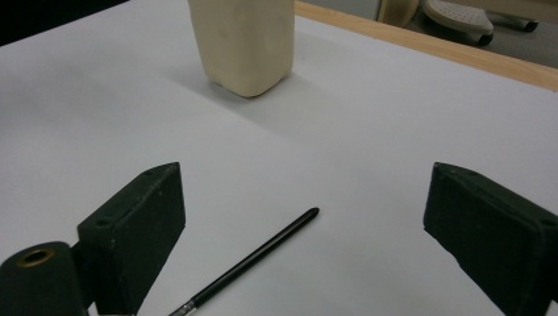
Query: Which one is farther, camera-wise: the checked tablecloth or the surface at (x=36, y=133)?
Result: not in view
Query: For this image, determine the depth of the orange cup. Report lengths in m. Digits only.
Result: orange cup not visible
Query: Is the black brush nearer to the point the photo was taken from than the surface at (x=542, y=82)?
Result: yes
